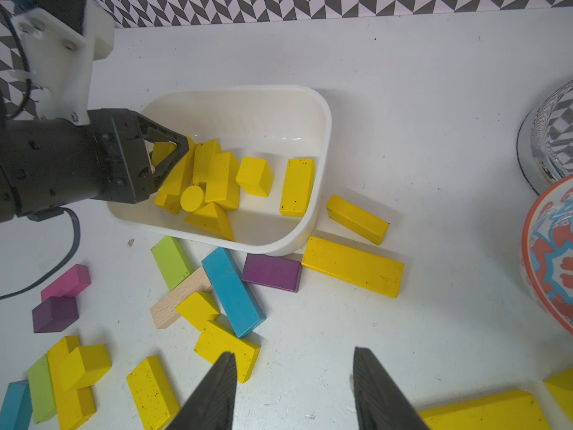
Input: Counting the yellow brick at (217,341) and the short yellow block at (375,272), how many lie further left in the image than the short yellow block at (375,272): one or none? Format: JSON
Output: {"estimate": "one"}
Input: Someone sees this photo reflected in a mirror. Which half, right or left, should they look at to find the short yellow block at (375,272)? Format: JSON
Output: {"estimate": "left"}
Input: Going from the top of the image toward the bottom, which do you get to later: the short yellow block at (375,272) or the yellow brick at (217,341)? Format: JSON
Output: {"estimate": "the yellow brick"}
